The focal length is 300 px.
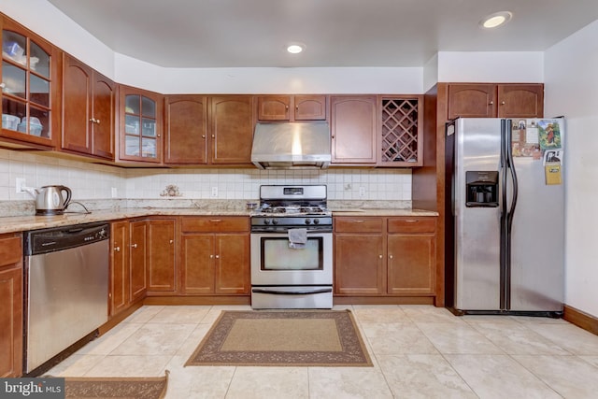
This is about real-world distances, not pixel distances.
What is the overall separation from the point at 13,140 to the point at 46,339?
1.24m

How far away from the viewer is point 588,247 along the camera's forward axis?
8.04 ft

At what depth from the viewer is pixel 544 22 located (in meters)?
2.44

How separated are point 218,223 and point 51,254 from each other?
4.35ft

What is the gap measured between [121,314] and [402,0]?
11.2ft

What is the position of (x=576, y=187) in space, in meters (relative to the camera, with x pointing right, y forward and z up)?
(2.39, 2.54, 0.10)

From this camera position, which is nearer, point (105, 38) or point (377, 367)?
point (377, 367)

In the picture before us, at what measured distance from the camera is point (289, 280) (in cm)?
286

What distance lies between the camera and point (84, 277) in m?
2.07

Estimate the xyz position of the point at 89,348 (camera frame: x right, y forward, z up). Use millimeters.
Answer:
(-1508, 2123, -1068)

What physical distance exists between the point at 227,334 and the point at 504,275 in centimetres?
245

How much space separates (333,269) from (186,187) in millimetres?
1981

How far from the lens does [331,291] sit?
2875 mm

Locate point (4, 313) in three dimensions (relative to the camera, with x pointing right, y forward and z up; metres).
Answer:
(-1.53, 1.54, -0.59)

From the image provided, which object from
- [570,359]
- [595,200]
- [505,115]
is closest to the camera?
[570,359]

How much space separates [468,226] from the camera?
266 centimetres

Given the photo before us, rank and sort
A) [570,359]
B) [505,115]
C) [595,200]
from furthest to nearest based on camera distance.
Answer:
1. [505,115]
2. [595,200]
3. [570,359]

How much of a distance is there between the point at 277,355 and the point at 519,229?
2.33 meters

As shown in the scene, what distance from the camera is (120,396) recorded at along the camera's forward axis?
1.62 metres

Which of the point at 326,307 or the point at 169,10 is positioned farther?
the point at 326,307

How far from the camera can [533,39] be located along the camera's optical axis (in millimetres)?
2711

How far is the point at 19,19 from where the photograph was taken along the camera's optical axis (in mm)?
1968

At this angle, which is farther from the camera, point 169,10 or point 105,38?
point 105,38
